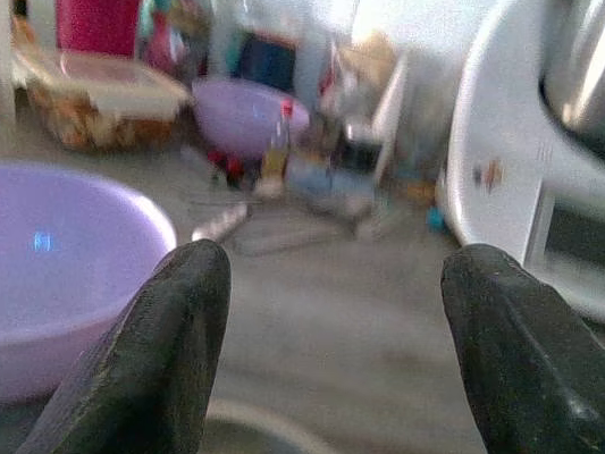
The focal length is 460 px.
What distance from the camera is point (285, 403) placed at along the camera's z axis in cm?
22.9

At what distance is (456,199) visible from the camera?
0.41m

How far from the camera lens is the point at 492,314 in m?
0.08

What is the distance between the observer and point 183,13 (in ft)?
1.99

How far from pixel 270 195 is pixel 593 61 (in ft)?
1.07

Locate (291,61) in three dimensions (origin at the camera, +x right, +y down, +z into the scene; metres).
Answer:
(-0.016, -0.225, 0.629)

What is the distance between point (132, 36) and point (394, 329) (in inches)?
19.27

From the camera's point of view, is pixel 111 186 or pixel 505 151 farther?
pixel 505 151

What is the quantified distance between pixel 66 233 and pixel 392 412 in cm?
19.9

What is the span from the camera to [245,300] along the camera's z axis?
0.30m

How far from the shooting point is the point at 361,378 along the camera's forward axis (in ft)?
0.86

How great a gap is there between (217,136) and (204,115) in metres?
0.03

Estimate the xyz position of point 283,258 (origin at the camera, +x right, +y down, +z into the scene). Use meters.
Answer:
(-0.016, 0.024, 0.364)

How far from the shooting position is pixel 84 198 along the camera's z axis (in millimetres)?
250

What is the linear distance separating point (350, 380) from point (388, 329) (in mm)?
66

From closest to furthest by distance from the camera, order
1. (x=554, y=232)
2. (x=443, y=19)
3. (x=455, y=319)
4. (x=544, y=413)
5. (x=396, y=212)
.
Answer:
(x=544, y=413), (x=455, y=319), (x=554, y=232), (x=396, y=212), (x=443, y=19)

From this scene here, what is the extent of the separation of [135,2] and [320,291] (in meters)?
0.44

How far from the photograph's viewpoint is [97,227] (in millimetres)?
245

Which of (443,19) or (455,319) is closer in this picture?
(455,319)

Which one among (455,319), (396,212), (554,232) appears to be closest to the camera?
(455,319)

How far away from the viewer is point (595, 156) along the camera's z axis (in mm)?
427

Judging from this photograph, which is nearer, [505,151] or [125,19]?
[505,151]

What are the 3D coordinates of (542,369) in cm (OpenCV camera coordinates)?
(3.2, 1.9, 6.1)
